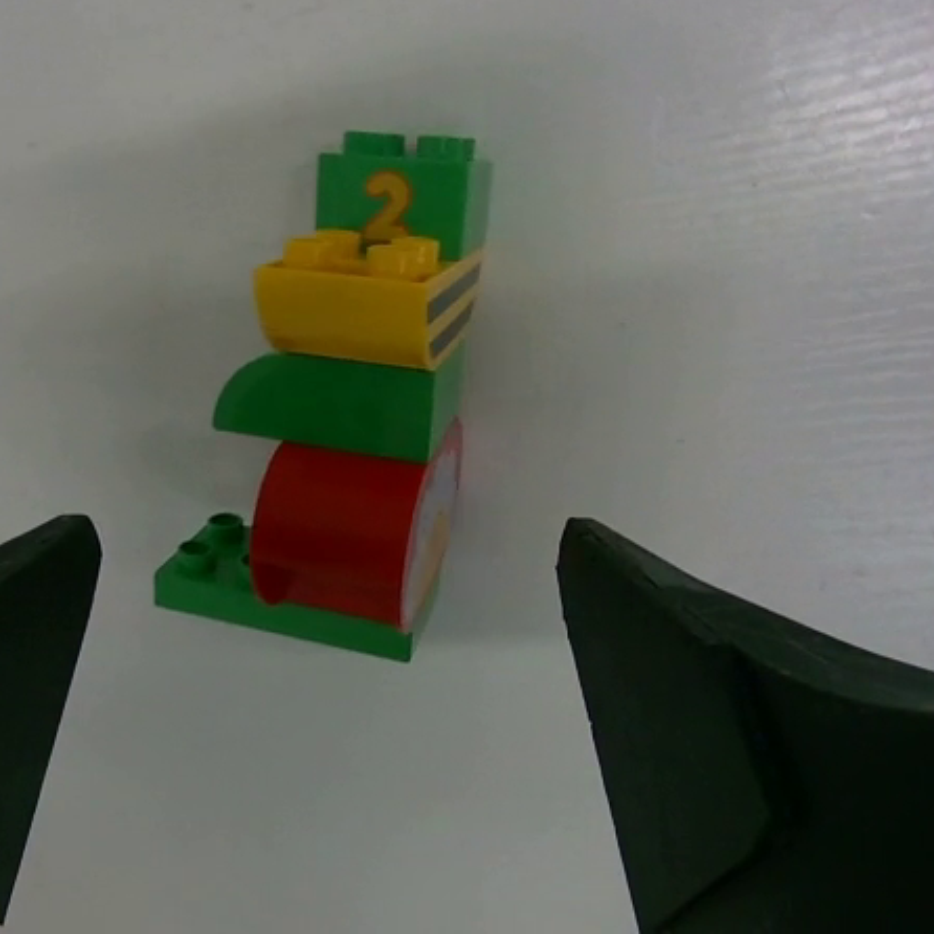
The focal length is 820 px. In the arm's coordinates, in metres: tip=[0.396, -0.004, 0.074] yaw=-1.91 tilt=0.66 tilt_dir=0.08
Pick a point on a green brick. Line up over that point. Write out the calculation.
Green brick: pixel (388, 411)
Where the gripper would land: (346, 506)
Gap right in the image ≈ 0.005 m
Gap up in the image ≈ 0.018 m
Image right, in the arm's axes = (cos(yaw), sin(yaw)) = (cos(-1.91), sin(-1.91)) = (-0.333, -0.943)
Image up, in the arm's axes = (-sin(yaw), cos(yaw)) = (0.943, -0.333)
Move = gap right × image right + gap up × image up = 0.005 × (-0.333, -0.943) + 0.018 × (0.943, -0.333) = (0.015, -0.011) m
Goal = tip + move = (0.396, -0.004) + (0.015, -0.011) = (0.411, -0.015) m
Distance to move = √(0.015² + (-0.011)²) = 0.019 m
Lined up to begin with (within 0.02 m)? 0.019 < 0.02, so yes
